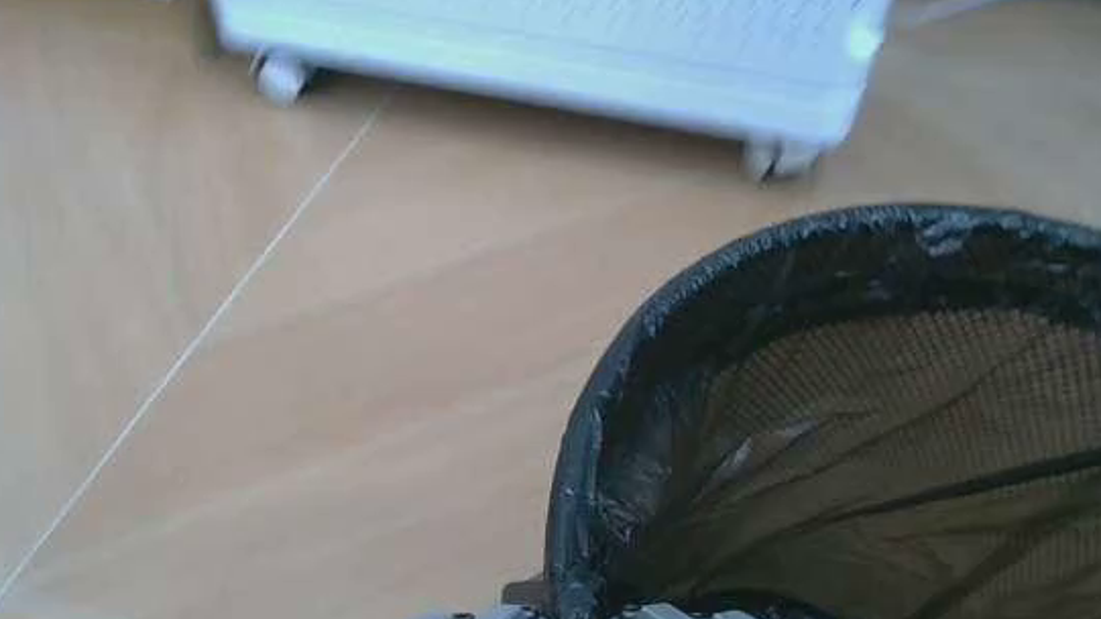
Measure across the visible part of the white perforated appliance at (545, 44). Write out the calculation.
Physical span ~ 55.2 cm
Endpoints: (226, 44), (878, 44)
Span in pixels = 878 - 226 = 652 px
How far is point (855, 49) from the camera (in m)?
0.571
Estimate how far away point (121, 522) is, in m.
0.479
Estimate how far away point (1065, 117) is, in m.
0.766
